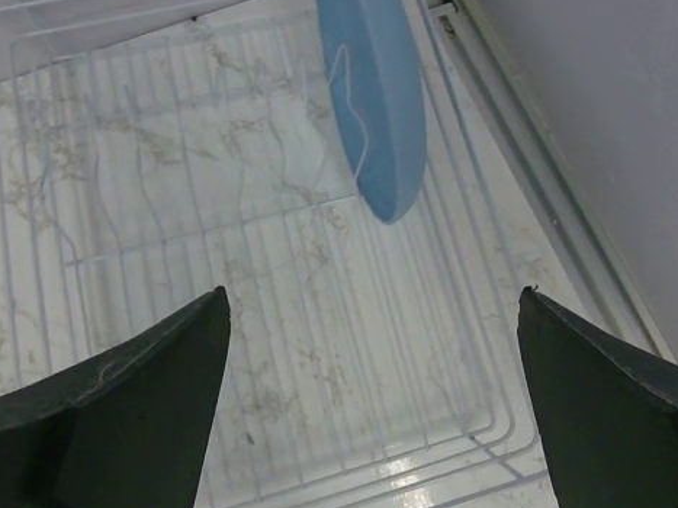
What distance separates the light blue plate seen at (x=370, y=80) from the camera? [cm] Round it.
Its depth is about 30 cm.

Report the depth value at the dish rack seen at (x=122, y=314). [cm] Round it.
About 44 cm.

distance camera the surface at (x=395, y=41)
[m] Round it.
About 0.28 m.

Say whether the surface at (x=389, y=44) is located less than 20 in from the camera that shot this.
yes

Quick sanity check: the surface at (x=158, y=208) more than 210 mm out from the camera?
yes

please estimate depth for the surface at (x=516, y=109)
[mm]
Estimated at 495 mm.

